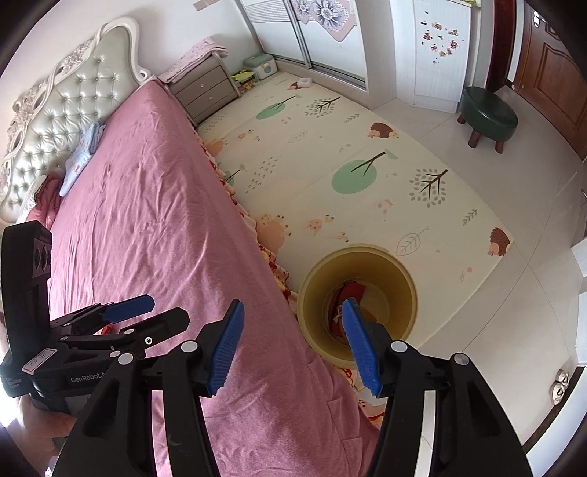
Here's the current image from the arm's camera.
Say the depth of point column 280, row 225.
~0.916 metres
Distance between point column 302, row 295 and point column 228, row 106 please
~1.568 metres
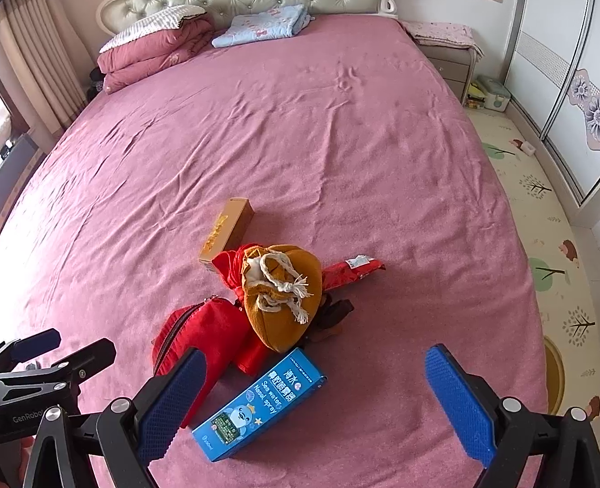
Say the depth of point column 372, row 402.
~0.283 metres
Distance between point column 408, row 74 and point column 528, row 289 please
~0.724 metres
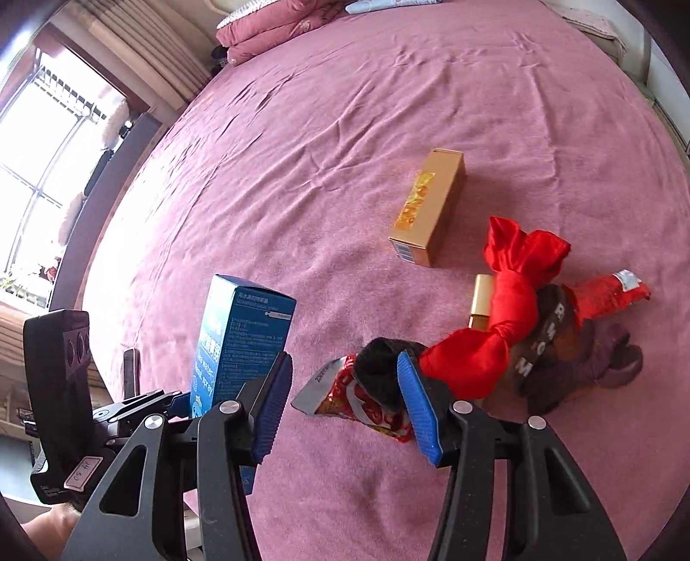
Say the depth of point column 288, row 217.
~0.336 metres
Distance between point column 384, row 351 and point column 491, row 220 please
~0.138 metres
